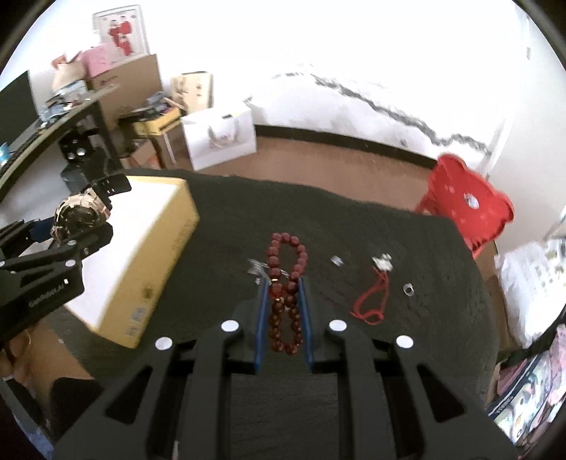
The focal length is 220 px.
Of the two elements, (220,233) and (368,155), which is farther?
(368,155)

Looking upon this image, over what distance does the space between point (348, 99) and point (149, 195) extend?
1.37 metres

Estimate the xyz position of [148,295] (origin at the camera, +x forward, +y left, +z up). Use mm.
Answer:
(308, 233, -110)

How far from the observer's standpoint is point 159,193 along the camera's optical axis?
409 mm

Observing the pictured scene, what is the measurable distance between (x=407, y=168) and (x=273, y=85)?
3.777 ft

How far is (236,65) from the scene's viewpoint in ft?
3.89

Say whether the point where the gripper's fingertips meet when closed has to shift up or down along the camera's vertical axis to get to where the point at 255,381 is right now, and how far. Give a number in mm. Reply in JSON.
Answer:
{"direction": "down", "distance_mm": 175}

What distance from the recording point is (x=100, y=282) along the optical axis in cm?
32.5

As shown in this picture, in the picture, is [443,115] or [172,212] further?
[443,115]

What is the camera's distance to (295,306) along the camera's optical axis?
12.0 cm

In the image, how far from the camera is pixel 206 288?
34.8 centimetres

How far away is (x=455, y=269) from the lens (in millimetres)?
361

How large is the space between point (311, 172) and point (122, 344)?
4.213ft

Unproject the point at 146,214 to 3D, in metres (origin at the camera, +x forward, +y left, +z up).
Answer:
(0.432, 0.322, 0.041)

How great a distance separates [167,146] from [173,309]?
4.430ft

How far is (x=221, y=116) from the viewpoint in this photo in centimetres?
115.1

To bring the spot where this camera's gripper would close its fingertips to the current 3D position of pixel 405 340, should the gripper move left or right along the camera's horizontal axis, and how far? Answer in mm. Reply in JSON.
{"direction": "right", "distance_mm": 45}

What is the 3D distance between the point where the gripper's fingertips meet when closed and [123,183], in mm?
176

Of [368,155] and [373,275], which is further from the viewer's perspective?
[368,155]

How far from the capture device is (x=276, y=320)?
0.12m

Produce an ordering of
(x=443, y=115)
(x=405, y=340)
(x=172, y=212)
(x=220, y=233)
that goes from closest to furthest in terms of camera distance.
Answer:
1. (x=405, y=340)
2. (x=172, y=212)
3. (x=220, y=233)
4. (x=443, y=115)

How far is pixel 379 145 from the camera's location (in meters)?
1.41

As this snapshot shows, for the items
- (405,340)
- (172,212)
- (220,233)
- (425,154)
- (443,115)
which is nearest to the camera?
(405,340)

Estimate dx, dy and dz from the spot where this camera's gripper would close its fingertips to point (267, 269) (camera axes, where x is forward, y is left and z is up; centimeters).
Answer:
(24.4, 3.0, -2.9)

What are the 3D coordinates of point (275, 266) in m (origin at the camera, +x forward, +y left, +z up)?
(0.131, 0.005, -0.021)

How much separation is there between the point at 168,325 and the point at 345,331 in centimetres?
33.3

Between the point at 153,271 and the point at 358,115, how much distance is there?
4.985 ft
